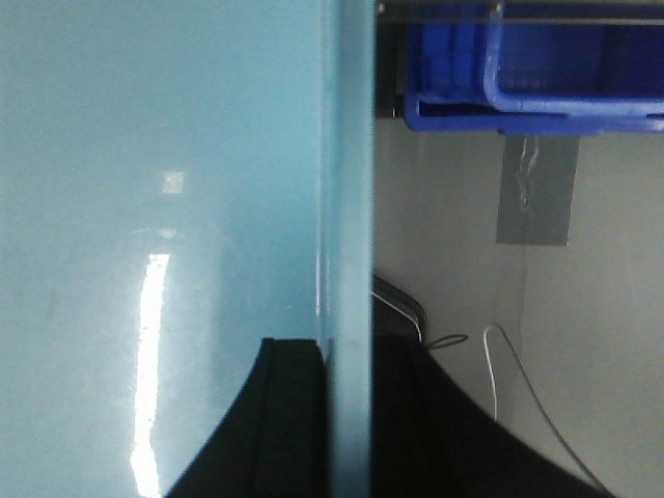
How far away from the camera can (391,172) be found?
1.018 meters

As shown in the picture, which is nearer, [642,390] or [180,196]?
[180,196]

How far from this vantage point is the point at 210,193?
182mm

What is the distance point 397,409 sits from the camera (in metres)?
0.085

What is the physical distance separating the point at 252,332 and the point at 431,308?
0.871m

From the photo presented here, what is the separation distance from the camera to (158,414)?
7.20 inches

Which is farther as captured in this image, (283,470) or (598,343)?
(598,343)

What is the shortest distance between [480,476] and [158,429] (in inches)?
5.85

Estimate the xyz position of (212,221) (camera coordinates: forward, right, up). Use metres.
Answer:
(0.182, -0.042, 0.004)

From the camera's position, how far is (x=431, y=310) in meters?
1.019

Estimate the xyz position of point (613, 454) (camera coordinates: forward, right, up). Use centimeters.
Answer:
(99.1, 54.3, -42.9)

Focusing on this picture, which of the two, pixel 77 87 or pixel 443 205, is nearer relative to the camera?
pixel 77 87

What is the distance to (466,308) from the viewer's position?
99.9 cm

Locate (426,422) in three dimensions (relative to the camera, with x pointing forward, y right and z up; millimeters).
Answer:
(79, 15, -29)

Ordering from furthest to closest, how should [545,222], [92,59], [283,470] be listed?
[545,222] > [92,59] > [283,470]

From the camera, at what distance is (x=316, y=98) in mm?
191

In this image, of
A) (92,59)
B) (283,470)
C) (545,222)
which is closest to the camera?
(283,470)

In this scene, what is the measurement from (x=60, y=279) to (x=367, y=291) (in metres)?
0.131

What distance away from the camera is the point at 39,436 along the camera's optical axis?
18.6 centimetres

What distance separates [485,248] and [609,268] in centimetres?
24.5

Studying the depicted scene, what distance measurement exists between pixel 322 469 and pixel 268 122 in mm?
132

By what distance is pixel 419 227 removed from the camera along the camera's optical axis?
1.001 meters
